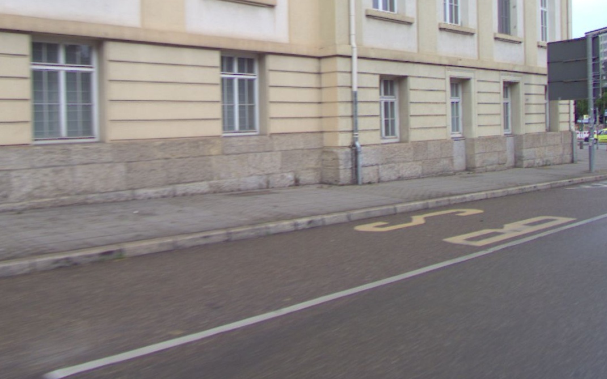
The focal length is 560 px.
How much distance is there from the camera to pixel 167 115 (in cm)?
1168

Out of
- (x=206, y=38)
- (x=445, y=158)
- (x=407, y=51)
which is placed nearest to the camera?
(x=206, y=38)

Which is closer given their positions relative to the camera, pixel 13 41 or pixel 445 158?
pixel 13 41

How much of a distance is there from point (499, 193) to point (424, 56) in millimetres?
5074

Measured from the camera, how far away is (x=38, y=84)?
399 inches

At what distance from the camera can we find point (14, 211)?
9.10 meters

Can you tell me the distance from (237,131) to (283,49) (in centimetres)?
238

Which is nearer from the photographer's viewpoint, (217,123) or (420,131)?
(217,123)

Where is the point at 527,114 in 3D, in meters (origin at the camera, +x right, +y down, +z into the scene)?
(8.73, -2.93, 23.77)

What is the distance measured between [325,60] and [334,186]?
135 inches

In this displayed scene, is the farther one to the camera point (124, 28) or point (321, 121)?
point (321, 121)

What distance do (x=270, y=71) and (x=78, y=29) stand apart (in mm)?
5268

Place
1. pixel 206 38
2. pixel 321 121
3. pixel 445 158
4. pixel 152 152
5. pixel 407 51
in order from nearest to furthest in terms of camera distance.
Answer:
pixel 152 152
pixel 206 38
pixel 321 121
pixel 407 51
pixel 445 158

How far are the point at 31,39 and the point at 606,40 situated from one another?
66.9ft

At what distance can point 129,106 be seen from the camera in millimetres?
10946

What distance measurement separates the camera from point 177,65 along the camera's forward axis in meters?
11.7

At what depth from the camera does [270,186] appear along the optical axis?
13756 mm

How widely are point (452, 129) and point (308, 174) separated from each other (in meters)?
6.69

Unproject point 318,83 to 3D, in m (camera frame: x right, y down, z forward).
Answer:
(0.40, -2.76, 15.25)

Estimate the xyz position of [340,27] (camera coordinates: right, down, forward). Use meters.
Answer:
(0.97, -4.12, 14.88)

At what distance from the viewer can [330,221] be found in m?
10.1

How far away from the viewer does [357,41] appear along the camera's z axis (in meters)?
15.2

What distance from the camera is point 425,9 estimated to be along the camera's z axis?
17.9m
